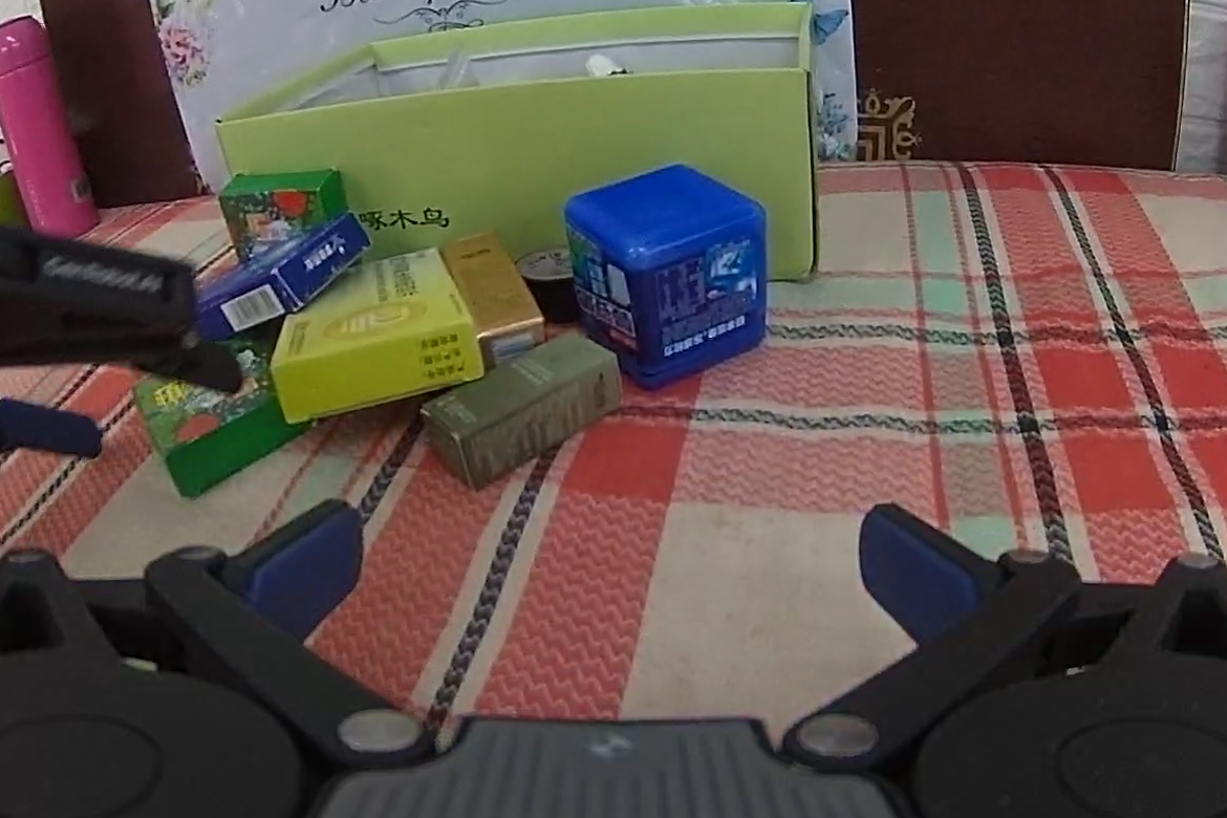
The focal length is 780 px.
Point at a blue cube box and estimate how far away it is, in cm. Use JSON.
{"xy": [666, 246], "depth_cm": 24.5}
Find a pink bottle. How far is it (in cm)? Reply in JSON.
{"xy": [48, 170], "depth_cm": 51.9}
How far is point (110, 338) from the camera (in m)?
0.19
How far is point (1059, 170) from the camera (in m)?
0.37
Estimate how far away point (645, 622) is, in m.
0.18
